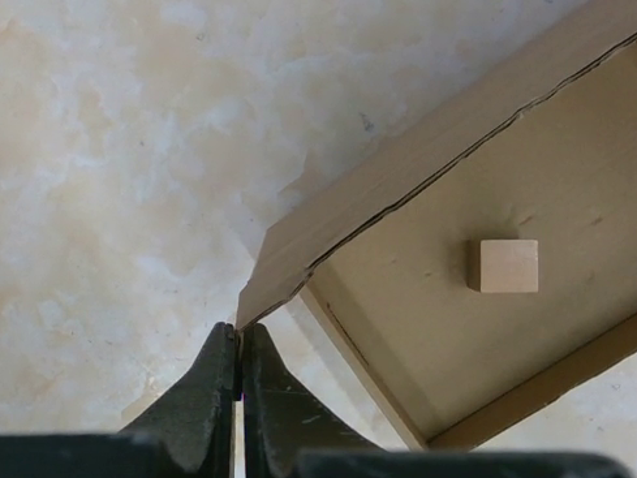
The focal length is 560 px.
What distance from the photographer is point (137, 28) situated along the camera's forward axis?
0.29m

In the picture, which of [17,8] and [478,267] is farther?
[17,8]

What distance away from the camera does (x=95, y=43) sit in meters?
0.29

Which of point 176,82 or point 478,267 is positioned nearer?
point 478,267

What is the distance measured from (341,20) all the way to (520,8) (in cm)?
8.6

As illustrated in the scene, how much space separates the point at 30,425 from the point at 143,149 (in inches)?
6.74

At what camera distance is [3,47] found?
29.6 cm

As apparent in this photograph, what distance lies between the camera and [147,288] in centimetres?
29.7

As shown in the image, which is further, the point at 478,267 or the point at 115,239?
the point at 115,239

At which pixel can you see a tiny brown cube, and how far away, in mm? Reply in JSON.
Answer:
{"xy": [508, 266], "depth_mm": 269}

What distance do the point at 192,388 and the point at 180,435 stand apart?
2.1cm

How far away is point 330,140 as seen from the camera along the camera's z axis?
295 millimetres

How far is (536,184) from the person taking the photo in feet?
0.96

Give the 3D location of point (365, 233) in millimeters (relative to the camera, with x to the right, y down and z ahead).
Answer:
(23, -2, 294)

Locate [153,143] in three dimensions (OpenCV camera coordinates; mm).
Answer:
(-89, -51, 296)

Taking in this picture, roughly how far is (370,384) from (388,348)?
0.02 meters

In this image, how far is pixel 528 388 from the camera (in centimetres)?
28.9

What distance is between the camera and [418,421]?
29.3 cm
